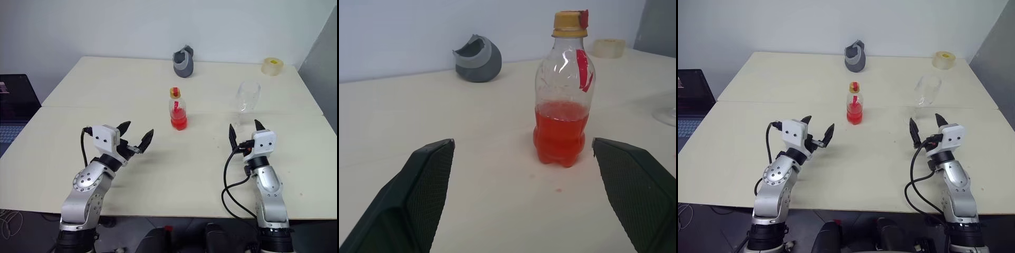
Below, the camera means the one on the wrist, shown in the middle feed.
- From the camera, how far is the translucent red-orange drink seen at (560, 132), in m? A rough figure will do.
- about 0.23 m
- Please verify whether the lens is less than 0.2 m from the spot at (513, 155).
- no
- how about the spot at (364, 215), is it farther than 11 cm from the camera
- no
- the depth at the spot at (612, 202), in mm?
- about 85 mm
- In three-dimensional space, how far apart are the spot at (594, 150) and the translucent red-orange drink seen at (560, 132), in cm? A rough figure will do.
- about 13 cm
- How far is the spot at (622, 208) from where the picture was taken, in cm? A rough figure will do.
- about 8 cm
